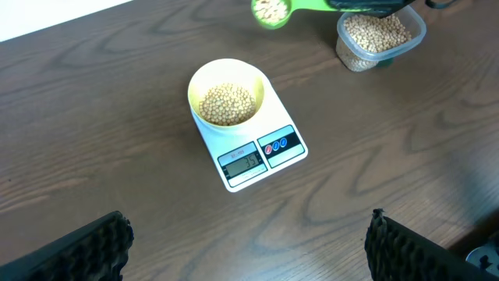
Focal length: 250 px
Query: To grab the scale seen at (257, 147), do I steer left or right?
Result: right
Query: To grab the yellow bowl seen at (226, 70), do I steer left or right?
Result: left
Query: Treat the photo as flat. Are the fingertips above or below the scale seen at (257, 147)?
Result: below
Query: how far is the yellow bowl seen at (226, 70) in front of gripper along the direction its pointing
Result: 353 mm
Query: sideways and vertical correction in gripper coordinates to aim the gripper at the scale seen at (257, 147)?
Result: 10 mm to the right and 124 mm down
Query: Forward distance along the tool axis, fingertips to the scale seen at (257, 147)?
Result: 306 mm
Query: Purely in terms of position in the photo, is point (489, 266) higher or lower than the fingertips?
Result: lower
